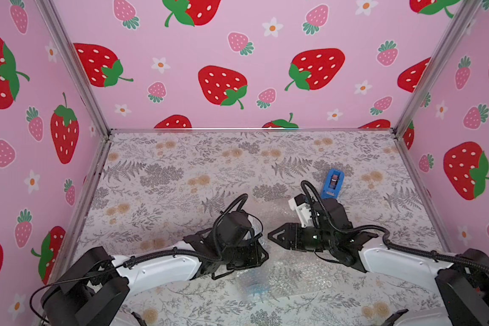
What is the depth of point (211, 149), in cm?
118.4
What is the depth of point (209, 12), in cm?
92.1
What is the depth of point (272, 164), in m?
1.135
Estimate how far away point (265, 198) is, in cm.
104.5
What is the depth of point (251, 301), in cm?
83.2
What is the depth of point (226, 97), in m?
1.159
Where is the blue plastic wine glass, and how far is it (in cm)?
(253, 285), 78.2 cm
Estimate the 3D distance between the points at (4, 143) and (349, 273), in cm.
95.4
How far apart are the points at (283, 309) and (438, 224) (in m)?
0.618
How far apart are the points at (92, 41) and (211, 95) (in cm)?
42.7
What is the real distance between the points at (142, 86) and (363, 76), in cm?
79.1
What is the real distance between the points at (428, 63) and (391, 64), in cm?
12.1
